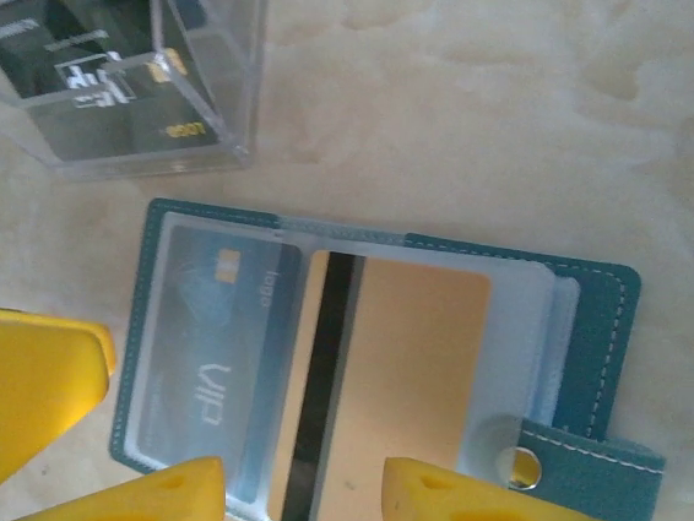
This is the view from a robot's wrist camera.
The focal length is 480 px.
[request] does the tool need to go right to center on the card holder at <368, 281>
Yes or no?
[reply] yes
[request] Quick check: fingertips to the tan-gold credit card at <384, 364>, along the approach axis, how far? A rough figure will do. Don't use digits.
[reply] forty-one millimetres
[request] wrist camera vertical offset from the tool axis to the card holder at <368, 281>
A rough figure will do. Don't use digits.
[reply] eighteen millimetres up
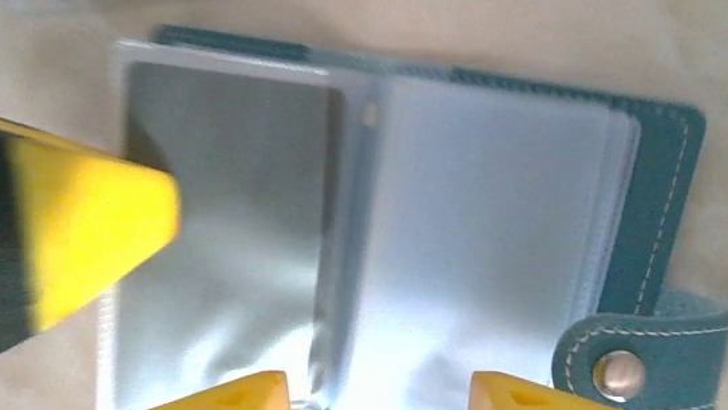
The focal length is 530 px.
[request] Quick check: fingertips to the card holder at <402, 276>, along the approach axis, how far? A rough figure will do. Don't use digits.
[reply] forty-four millimetres
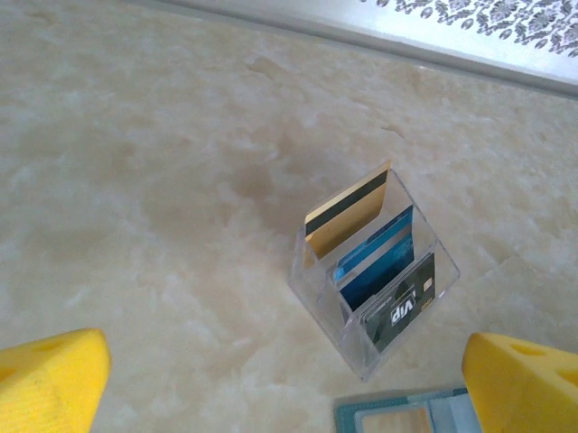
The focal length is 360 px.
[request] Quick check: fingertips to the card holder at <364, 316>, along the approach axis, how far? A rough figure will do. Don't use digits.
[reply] one hundred nineteen millimetres
